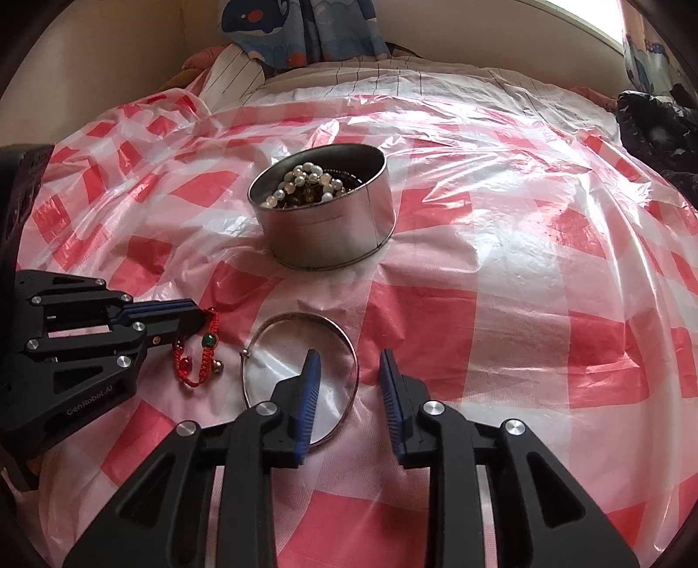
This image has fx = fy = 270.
camera distance: the tin located at (x=332, y=236) less than the surface at (x=239, y=198)?
yes

The surface at (x=241, y=222) or the surface at (x=466, y=278): which one is nearer the camera?
the surface at (x=466, y=278)

In this image, is the surface at (x=368, y=260) over 7.2 centimeters away from the camera?
yes

depth from camera for the surface at (x=497, y=340)
I need it in cm. A rough figure will do.
about 11 centimeters

Can you tell if the surface at (x=508, y=133) is more than 50 centimeters away from the camera?
no

